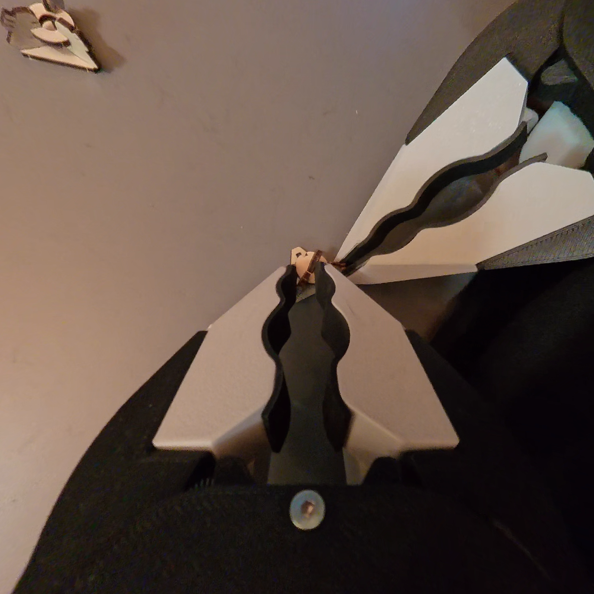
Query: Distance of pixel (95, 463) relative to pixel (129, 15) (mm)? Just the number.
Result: 202
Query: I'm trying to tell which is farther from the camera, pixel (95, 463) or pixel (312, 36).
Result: pixel (312, 36)
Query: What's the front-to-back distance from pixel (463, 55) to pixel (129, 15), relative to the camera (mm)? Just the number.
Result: 48
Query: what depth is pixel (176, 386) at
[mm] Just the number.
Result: 78
